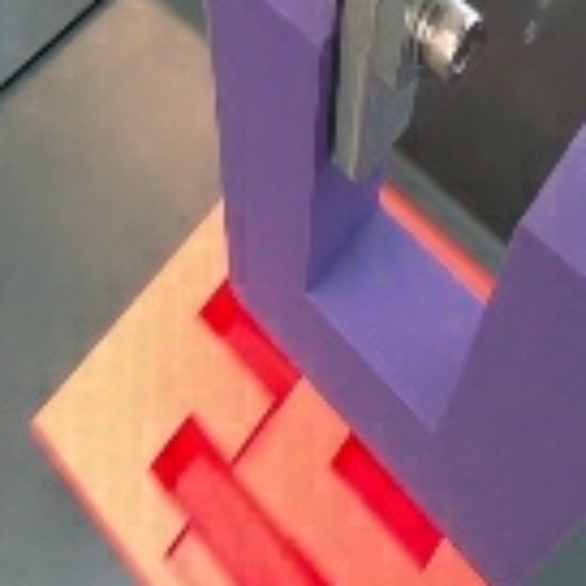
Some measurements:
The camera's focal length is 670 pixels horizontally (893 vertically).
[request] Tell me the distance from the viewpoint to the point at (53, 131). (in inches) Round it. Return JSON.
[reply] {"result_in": 20}
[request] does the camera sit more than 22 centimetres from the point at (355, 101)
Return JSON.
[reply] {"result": false}
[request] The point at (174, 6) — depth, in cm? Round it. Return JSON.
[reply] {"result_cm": 57}
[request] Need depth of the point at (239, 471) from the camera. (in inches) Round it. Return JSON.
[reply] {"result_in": 15}
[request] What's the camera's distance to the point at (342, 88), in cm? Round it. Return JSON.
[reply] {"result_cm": 12}
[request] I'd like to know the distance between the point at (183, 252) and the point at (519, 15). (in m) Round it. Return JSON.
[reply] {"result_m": 0.24}
